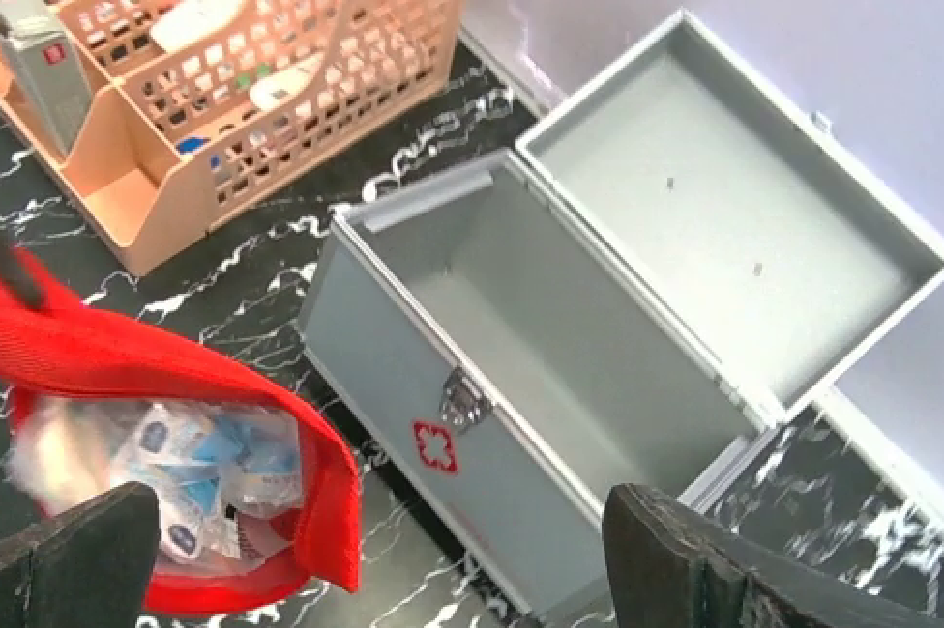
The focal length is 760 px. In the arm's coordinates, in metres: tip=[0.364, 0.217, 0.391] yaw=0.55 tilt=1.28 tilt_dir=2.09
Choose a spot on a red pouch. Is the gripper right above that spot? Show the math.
Red pouch: pixel (68, 348)
Going straight down, the gripper lands at: (360, 577)
Offset right in the image ≈ -0.083 m
Offset up in the image ≈ 0.053 m
Image right, in the arm's axes = (cos(yaw), sin(yaw)) = (cos(0.55), sin(0.55)) = (0.853, 0.523)
Image up, in the arm's axes = (-sin(yaw), cos(yaw)) = (-0.523, 0.853)
Move = offset right · image right + offset up · image up = -0.083 · (0.853, 0.523) + 0.053 · (-0.523, 0.853) = (-0.099, 0.002) m
Target = tip + move = (0.364, 0.217) + (-0.099, 0.002) = (0.265, 0.219) m
Length of the move = √((-0.099)² + 0.002²) = 0.099 m
Lined up (within 0.02 m)? 0.099 ≥ 0.02, so no
